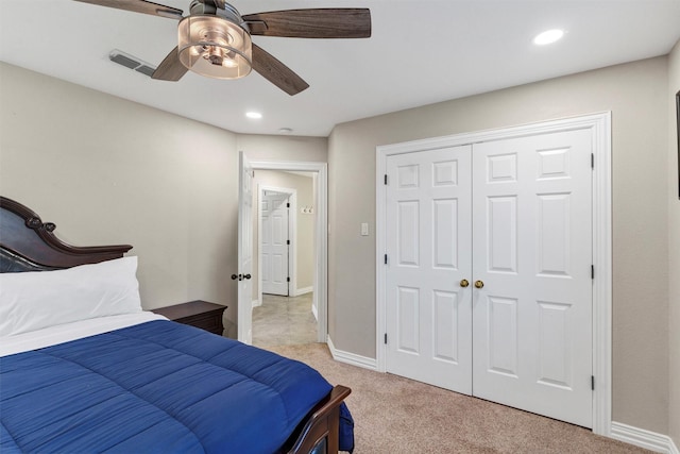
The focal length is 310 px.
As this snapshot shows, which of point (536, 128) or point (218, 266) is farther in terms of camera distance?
point (218, 266)

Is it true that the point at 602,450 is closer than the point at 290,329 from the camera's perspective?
Yes

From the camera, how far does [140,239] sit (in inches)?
109

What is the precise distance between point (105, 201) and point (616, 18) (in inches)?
140

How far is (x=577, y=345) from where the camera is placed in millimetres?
2145

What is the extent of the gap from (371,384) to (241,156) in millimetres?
2354

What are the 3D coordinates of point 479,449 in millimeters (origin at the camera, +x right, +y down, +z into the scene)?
(846, 1345, 1904)

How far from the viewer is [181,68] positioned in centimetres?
156

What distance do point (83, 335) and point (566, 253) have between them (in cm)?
308

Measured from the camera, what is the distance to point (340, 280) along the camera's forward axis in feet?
10.6

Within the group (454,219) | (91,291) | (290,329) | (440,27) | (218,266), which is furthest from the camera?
(290,329)

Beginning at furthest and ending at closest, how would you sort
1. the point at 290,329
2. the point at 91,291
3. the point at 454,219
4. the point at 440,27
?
the point at 290,329
the point at 454,219
the point at 91,291
the point at 440,27

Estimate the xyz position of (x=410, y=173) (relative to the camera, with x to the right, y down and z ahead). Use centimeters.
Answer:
(63, -47, 281)

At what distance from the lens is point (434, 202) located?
270 centimetres

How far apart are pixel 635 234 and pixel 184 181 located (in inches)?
142

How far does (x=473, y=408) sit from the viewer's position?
233 centimetres

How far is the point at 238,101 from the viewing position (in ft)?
8.74

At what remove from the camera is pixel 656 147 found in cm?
194

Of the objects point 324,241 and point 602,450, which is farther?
point 324,241

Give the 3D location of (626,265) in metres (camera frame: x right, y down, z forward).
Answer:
(1.83, 0.24, 2.01)

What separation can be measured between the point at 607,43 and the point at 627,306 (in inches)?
63.0

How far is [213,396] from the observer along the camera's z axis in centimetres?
111

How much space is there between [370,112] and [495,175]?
1.24m
